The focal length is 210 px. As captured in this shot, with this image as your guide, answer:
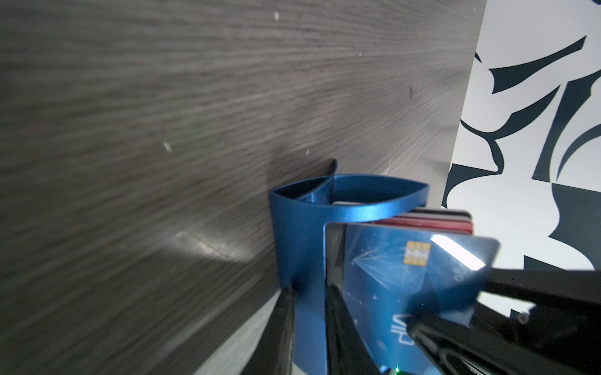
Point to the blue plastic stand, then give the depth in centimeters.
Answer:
(293, 233), 7.8 centimeters

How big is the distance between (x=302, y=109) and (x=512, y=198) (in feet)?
1.91

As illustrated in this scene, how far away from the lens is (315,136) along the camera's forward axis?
0.300 feet

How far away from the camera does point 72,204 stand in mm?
42

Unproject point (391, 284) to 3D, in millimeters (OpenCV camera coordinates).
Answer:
(34, 37, 82)

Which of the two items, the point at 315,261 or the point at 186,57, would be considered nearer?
the point at 186,57

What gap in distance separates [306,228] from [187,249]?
37mm

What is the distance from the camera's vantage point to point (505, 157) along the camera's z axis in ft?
1.42

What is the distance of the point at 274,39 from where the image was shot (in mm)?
66

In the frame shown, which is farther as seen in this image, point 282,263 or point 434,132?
point 434,132

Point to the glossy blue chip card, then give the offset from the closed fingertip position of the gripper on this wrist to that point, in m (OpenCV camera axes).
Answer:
(384, 285), offset (0.032, -0.012, -0.013)

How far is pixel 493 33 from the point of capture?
0.38 m

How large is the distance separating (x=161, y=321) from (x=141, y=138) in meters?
0.05

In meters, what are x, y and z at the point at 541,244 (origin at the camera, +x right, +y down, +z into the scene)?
(0.507, 0.123, 0.444)

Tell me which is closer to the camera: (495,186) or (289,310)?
(289,310)

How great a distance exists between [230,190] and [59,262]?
0.04 metres

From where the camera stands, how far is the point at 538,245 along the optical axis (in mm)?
448

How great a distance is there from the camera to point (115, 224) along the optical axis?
1.88 inches

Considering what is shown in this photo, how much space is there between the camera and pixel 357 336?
67 millimetres
